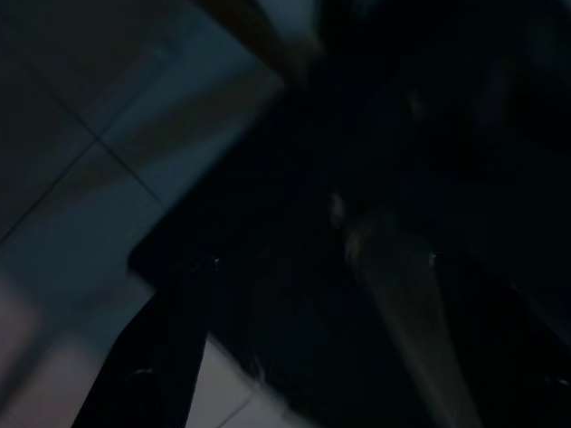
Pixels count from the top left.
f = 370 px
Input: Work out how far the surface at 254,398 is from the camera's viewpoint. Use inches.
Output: 28.6 in
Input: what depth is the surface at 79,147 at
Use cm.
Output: 69.9 cm
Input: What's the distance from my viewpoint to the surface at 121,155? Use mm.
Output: 698 mm
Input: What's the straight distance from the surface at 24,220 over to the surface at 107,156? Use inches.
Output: 8.5 in
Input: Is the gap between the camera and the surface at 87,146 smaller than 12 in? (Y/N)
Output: N
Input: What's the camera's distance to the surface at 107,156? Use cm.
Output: 69.9 cm
